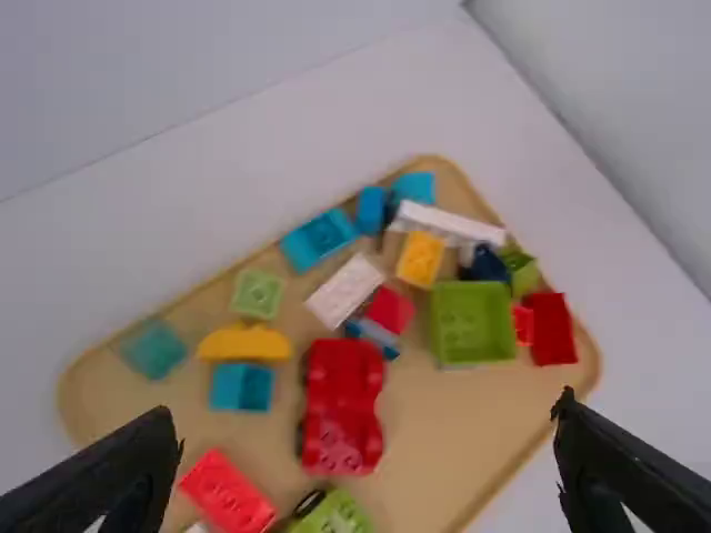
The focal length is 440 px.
1. What distance along the pointing axis separates the jaws from the tray at x=451, y=429, in cm? Return JSON.
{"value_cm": 19.0}
2. Tell me the sideways distance I'd have to cover to line up with the tray at x=451, y=429. In cm, please. Return JSON. Use signs: + is right.
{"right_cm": 7.0}
